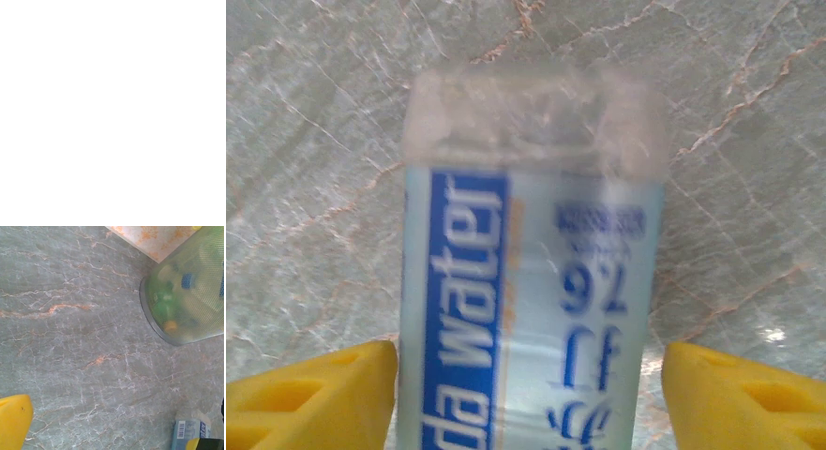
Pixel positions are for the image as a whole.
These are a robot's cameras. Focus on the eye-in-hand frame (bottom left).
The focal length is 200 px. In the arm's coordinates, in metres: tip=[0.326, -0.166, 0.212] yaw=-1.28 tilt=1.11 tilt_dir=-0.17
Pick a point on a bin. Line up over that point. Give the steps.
Bin: pixel (205, 286)
Going straight down, the gripper lands at: (15, 420)
Gap right in the picture ≈ 0.221 m
Gap up in the picture ≈ 0.217 m
Picture right, in the arm's axes = (cos(yaw), sin(yaw)) = (cos(-1.28), sin(-1.28)) = (0.287, -0.958)
Picture up, in the arm's axes = (-sin(yaw), cos(yaw)) = (0.958, 0.287)
Move = gap right · picture right + gap up · picture up = 0.221 · (0.287, -0.958) + 0.217 · (0.958, 0.287) = (0.271, -0.149) m
Goal = tip + move = (0.326, -0.166) + (0.271, -0.149) = (0.597, -0.315) m
Distance to move = √(0.271² + (-0.149)²) = 0.309 m
Lined up to begin with (within 0.02 m)? 0.309 ≥ 0.02, so no
